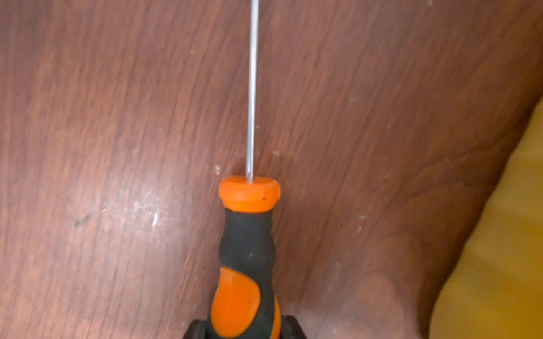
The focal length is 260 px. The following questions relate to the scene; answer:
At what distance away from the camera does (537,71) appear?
9.6 centimetres

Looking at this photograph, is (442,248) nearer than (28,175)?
No

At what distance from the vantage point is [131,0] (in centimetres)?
7.8

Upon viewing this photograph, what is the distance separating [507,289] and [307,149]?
0.210ft

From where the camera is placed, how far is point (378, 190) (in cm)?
9.7

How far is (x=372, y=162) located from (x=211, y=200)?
2.29 inches

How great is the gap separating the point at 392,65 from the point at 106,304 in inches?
5.14

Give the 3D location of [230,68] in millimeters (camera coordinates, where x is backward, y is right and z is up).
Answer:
(-85, -14, 30)

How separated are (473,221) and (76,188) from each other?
0.144m

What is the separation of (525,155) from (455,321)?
0.052m

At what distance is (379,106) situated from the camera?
9.2cm

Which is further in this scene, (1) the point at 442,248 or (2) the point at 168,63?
(1) the point at 442,248

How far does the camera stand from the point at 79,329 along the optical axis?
0.298 feet

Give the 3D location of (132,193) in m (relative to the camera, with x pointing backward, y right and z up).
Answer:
(-0.086, -0.049, -0.008)

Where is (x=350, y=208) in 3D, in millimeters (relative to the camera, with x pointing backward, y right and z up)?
(-96, 28, -14)

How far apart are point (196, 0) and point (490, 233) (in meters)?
0.112

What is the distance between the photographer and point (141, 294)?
92 mm

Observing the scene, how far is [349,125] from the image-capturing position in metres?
0.092

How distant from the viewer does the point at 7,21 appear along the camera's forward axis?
2.89 inches

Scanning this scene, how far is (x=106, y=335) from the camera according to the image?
3.65 inches
